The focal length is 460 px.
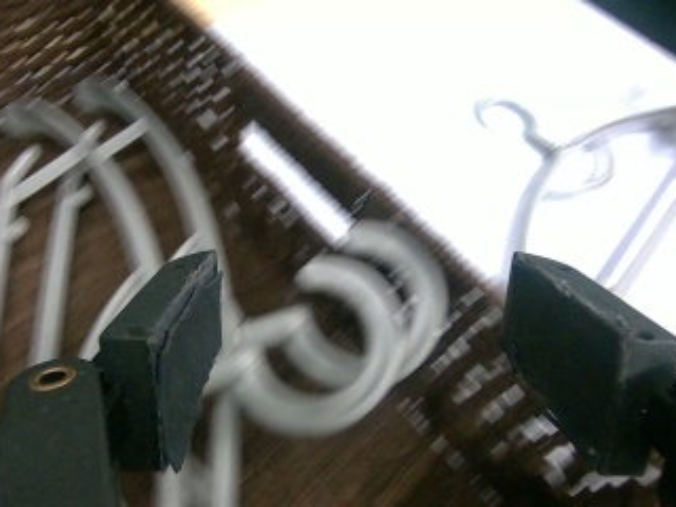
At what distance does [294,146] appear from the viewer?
20.5cm

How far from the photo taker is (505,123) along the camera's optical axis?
0.434 meters

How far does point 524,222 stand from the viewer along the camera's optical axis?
1.201 feet

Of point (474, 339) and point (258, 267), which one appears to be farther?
point (258, 267)

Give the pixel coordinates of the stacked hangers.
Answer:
(383, 334)

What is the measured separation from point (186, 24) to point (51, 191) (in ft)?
0.445

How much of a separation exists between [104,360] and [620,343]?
7.7 cm

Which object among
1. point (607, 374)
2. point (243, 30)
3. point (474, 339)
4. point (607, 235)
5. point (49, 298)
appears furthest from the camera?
point (243, 30)

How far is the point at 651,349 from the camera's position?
0.068m

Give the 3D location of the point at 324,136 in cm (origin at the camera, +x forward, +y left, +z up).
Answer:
(19.2, 0.6, 4.9)

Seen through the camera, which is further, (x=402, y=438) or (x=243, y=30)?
(x=243, y=30)

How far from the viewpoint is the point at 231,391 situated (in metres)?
0.207

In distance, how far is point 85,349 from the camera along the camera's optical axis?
230 mm

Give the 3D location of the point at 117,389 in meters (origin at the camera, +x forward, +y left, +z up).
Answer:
(0.067, 0.033, -0.020)

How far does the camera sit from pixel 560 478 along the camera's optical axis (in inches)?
7.43

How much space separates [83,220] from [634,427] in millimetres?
282

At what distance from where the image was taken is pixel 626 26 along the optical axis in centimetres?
61.1

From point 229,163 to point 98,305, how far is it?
0.106 metres
